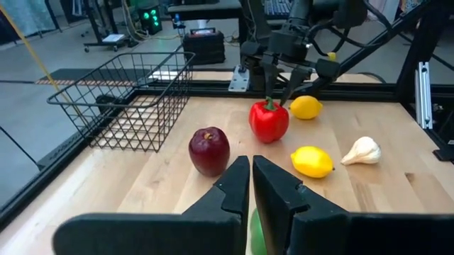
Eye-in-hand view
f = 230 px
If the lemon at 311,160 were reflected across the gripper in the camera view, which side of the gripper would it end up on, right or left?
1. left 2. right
1
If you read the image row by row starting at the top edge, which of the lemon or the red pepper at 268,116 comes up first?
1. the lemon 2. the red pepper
2
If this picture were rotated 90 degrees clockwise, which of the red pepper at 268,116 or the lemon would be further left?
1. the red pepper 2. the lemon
2
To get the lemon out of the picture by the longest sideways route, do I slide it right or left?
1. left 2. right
1
